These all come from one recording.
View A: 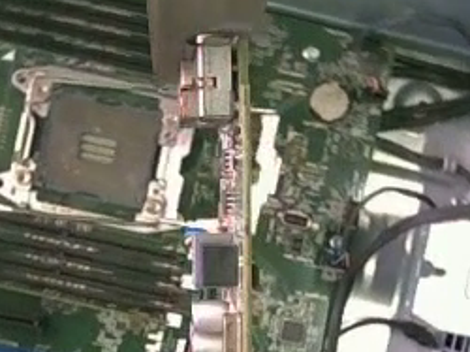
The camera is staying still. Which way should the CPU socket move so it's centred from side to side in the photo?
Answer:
Right
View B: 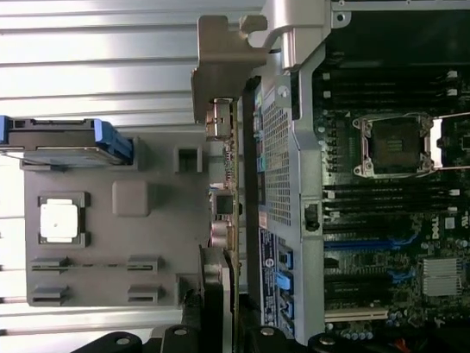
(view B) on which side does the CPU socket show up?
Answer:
Right
